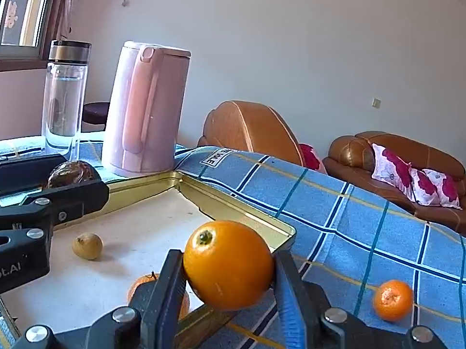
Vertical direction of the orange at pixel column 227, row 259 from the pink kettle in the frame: down
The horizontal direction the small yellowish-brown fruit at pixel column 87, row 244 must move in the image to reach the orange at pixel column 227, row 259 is right.
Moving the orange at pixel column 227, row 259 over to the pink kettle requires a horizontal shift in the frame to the left.
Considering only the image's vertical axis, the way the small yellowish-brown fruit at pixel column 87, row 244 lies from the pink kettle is down.
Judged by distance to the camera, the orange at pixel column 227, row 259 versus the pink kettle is closer.
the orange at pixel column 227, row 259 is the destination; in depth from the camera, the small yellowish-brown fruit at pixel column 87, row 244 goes closer
